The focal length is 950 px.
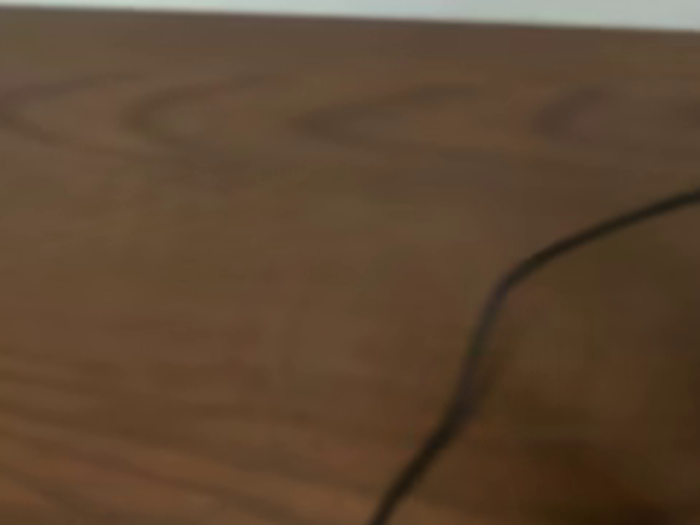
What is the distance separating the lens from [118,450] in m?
0.420

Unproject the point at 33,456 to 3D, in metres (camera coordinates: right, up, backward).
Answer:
(-0.136, -0.084, -0.422)

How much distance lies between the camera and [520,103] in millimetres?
546

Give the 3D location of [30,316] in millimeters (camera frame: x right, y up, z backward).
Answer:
(-155, -26, -474)

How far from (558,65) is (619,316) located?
7.49 inches

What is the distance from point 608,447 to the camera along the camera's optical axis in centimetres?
39.9

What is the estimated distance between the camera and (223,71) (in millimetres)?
587

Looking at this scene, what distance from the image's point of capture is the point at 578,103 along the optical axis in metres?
0.542

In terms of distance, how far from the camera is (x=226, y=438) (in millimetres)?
419

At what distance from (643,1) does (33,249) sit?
1.256ft

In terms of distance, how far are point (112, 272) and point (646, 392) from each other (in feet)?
0.875

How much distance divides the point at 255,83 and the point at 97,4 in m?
0.142

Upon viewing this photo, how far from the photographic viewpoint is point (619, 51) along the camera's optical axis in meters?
0.569

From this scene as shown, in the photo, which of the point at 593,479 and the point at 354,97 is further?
the point at 354,97

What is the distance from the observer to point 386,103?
556 mm

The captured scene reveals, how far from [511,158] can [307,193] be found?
0.113 meters

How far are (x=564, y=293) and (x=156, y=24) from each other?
13.18 inches

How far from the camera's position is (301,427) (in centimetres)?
41.9

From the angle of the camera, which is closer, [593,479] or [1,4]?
[593,479]

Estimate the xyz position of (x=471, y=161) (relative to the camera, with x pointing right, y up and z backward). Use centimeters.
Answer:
(6.8, 5.6, -51.9)

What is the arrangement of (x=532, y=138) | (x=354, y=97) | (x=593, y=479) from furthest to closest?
(x=354, y=97), (x=532, y=138), (x=593, y=479)

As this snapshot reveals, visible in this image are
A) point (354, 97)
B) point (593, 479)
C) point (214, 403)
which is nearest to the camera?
point (593, 479)

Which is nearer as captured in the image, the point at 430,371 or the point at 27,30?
the point at 430,371
